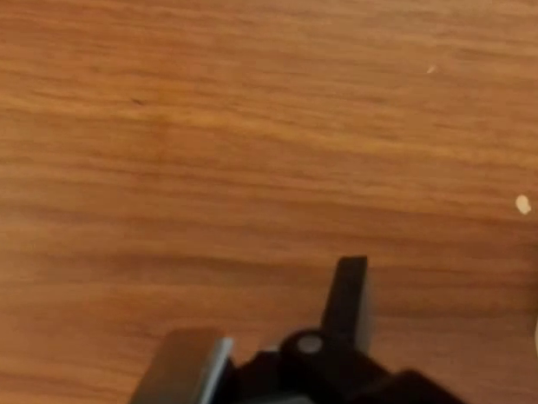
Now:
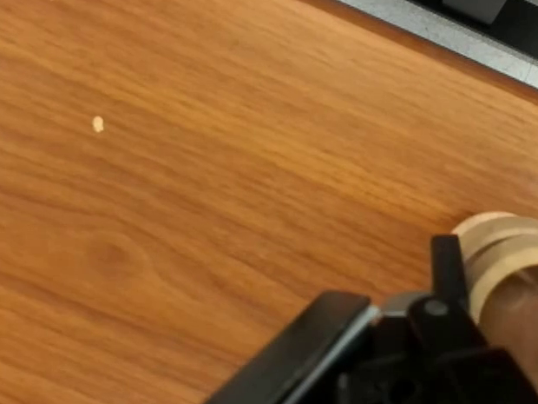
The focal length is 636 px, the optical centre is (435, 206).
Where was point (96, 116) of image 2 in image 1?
[519, 196]
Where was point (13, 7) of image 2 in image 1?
[386, 96]
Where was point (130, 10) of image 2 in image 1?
[530, 54]
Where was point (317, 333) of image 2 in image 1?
on the gripper
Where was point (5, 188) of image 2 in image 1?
[432, 312]
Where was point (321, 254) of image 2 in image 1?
out of view
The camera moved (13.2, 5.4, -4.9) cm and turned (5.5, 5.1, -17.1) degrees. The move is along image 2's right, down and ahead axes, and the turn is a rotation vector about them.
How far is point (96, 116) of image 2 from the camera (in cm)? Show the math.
Match in image 1: (519, 196)
Lens distortion: small
Corrected for the turn = (519, 196) rotated by (-5.5, -5.1, 17.1) degrees = (453, 273)
Parallax in x = 453 - 96 = 357 px
Pixels from centre = 453 - 435 = 18 px
Depth = (focal length * move right - pixels from centre * move ahead) / parallax = (636 * 13.2 - 18 * (-4.9)) / 357 = (8395.2 - (-88.2)) / 357 = 8483.4 / 357 = 23.8 cm
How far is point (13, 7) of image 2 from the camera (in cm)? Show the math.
Match in image 1: (386, 96)
Lens distortion: small
Corrected for the turn = (386, 96) rotated by (-5.5, -5.1, 17.1) degrees = (356, 139)
Parallax in x = 356 - 13 = 343 px
Pixels from centre = 356 - 435 = -79 px
Depth = (focal length * move right - pixels from centre * move ahead) / parallax = (636 * 13.2 - (-79) * (-4.9)) / 343 = (8395.2 - 387.1) / 343 = 8008.1 / 343 = 23.3 cm
